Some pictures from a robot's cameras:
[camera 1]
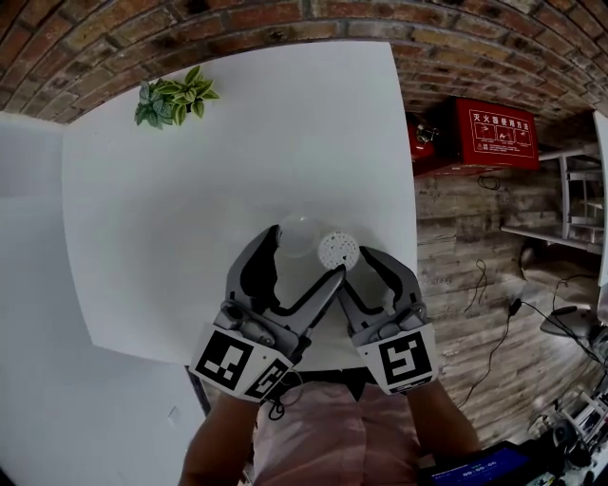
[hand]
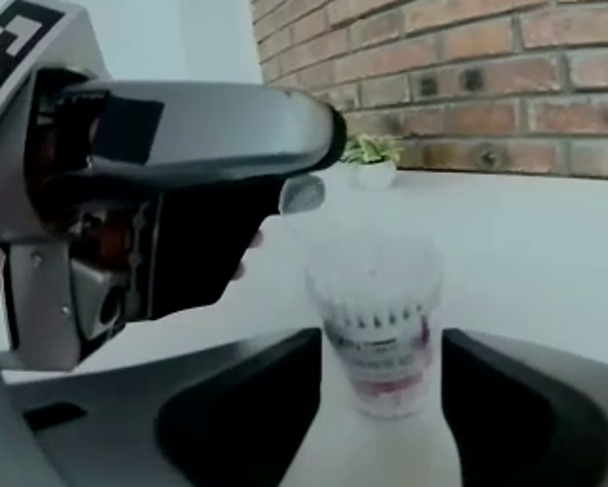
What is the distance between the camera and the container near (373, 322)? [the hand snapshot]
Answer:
Maybe 9 cm.
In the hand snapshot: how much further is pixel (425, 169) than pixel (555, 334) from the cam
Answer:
Just about 33 cm.
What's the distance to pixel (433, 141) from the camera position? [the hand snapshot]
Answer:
Depth: 42 cm.
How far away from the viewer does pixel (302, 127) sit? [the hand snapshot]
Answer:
Depth: 8 cm.
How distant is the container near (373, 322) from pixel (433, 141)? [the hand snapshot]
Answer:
Around 42 cm, point to point.
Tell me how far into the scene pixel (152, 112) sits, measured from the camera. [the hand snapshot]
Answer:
That's 7 cm.
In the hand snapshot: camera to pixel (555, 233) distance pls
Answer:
I'd estimate 20 cm.
